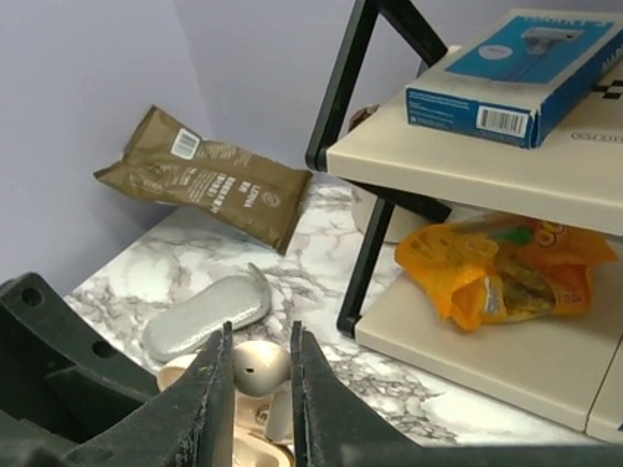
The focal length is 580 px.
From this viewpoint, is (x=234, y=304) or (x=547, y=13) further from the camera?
(x=234, y=304)

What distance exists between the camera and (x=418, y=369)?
0.576 meters

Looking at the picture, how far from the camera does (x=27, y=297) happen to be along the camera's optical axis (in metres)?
0.209

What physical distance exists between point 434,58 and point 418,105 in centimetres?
15.3

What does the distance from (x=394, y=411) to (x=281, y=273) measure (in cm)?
25.7

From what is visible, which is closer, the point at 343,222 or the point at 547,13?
the point at 547,13

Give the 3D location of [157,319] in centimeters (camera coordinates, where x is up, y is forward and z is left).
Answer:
(-10.3, 67.9, 18.4)

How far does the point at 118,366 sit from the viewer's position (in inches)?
8.10

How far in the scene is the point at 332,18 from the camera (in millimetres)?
742

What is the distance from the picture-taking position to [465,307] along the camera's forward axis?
1.750 feet

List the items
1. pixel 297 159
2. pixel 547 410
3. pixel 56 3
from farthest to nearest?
pixel 297 159 > pixel 56 3 > pixel 547 410

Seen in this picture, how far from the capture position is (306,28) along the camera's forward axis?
0.773m

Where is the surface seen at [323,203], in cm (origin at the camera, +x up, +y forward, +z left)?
(4.3, 85.2, -1.8)

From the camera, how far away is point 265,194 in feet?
2.619

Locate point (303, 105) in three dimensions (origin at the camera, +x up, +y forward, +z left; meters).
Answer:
(0.185, 0.851, 0.013)

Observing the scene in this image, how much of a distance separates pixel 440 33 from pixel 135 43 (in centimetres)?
43.0

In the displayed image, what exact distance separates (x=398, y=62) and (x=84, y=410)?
61.5 cm

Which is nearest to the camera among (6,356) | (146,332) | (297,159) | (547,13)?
(6,356)

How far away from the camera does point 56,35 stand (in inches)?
28.86

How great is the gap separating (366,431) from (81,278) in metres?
0.826

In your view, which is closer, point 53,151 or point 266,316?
point 266,316

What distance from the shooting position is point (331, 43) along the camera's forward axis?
2.510ft

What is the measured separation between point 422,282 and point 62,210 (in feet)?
1.649
